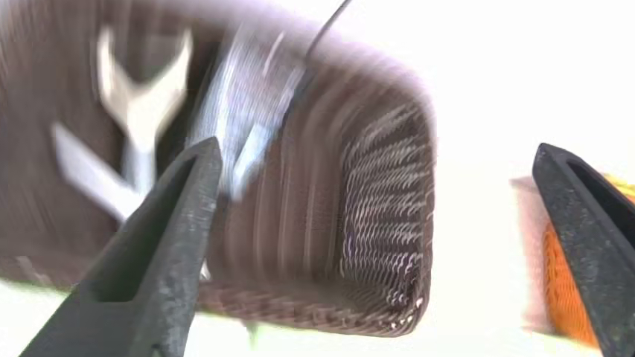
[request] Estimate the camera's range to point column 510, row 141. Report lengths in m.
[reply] 0.478 metres
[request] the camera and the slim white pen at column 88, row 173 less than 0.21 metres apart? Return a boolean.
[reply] False
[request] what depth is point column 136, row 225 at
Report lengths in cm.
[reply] 9.0 centimetres
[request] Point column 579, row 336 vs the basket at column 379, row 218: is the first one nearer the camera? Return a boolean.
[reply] False
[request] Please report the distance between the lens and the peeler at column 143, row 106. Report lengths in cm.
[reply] 38.4 centimetres
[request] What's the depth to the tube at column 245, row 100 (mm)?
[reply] 379 millimetres
